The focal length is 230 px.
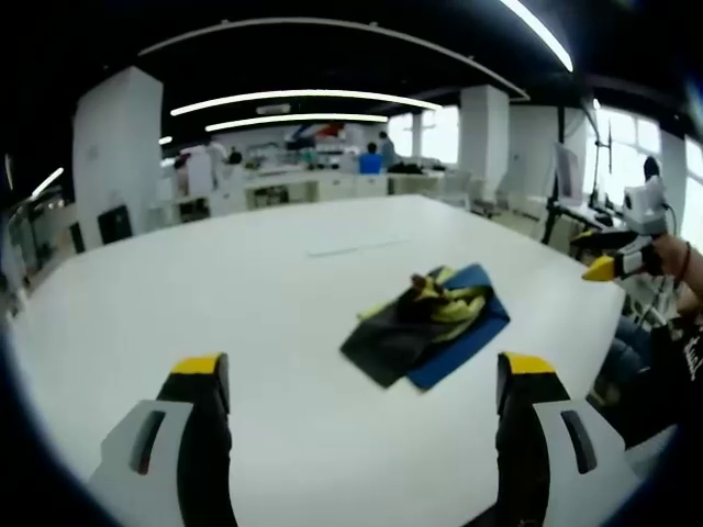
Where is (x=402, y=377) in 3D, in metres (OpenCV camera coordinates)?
(0.051, 0.142, 0.250)

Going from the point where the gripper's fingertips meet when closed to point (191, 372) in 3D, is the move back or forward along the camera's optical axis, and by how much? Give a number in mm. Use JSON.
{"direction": "back", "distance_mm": 51}

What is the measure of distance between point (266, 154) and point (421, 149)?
423.2 centimetres

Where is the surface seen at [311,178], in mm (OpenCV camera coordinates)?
(-515, -843, 2348)

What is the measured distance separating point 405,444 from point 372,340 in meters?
0.14

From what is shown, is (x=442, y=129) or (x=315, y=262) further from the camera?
(x=442, y=129)

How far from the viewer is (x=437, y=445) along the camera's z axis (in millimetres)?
163

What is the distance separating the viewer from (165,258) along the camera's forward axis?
21.74 inches

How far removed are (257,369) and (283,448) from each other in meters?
0.12

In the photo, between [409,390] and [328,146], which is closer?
[409,390]

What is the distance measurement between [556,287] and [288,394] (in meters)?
0.57

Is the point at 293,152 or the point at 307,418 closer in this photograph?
the point at 307,418

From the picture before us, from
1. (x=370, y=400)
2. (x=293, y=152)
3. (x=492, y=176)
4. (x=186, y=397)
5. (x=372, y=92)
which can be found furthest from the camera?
(x=293, y=152)

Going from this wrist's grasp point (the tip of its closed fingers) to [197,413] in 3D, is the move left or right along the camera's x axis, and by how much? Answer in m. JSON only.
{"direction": "left", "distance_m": 0.054}

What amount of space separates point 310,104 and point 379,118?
206.8 centimetres

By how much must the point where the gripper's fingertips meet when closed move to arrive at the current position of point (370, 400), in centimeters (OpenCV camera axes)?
(1.4, 10.5, 9.7)

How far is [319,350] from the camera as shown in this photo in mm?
292

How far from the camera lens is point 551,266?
0.49 m

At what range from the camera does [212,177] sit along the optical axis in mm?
1867

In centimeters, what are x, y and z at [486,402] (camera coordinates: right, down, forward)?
(14.4, 16.5, 20.0)

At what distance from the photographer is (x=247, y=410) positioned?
0.645 ft

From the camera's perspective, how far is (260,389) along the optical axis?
8.90 inches

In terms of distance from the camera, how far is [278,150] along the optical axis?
5.69m

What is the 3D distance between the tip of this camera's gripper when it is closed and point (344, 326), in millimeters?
219

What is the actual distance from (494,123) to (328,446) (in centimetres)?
491.8

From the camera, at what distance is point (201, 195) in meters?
1.83

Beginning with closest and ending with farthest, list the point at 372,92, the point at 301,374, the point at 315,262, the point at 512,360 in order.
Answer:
1. the point at 512,360
2. the point at 301,374
3. the point at 315,262
4. the point at 372,92
